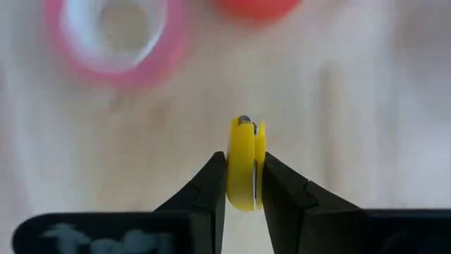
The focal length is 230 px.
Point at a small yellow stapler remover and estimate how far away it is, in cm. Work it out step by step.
Position in the image: (243, 161)
Edge pixels: (243, 210), (248, 116)
Size in the image = sqrt((248 - 243)^2 + (210 - 116)^2) = 94 px
True size ≈ 4.0 cm
Distance = focal length * true size / size in the image = 230 * 4.0 / 94 = 9.8 cm
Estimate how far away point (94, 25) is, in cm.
12.3
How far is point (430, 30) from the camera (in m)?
0.141
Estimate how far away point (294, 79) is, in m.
0.137
